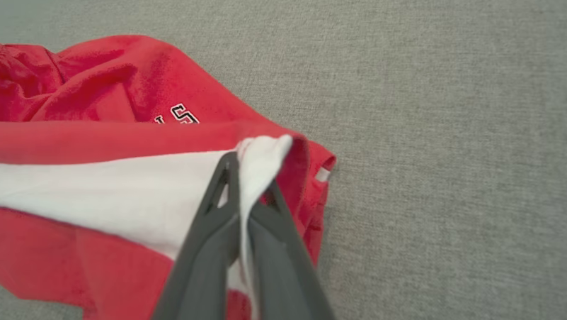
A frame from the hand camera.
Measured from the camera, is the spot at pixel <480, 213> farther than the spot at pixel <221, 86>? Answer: no
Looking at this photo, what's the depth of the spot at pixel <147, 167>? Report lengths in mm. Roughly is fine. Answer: 136
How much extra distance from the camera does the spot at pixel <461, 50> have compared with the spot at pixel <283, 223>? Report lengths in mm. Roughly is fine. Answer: 113
